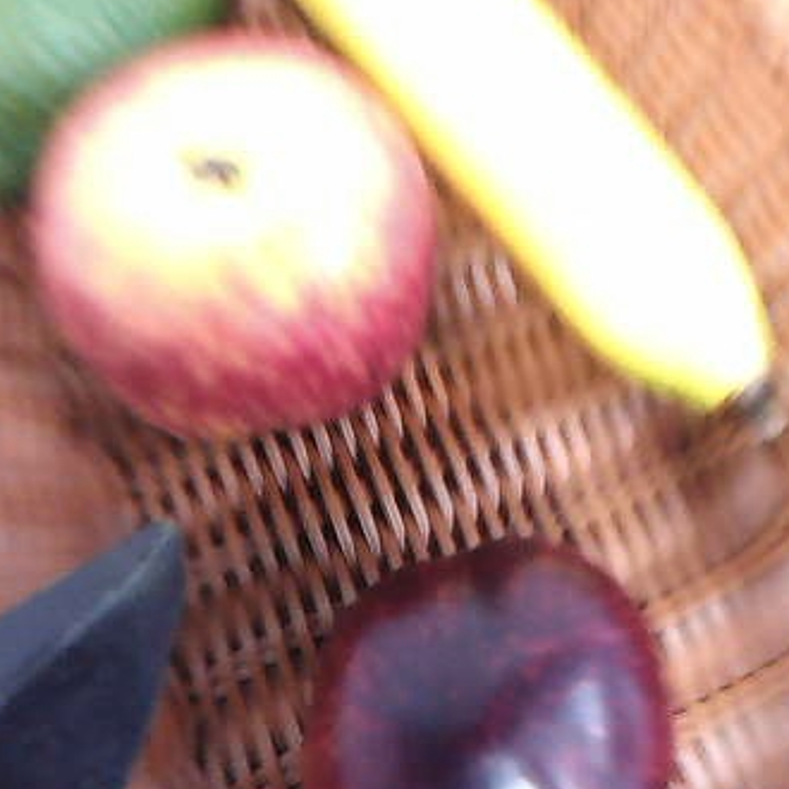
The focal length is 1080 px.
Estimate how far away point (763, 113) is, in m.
0.22
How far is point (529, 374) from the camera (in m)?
0.24
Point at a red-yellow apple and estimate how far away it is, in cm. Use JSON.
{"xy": [233, 228], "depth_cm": 17.4}
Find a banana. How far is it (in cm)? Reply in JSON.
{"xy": [445, 70], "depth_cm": 21.3}
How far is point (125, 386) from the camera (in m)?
0.18
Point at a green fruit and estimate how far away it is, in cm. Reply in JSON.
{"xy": [56, 8], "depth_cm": 20.7}
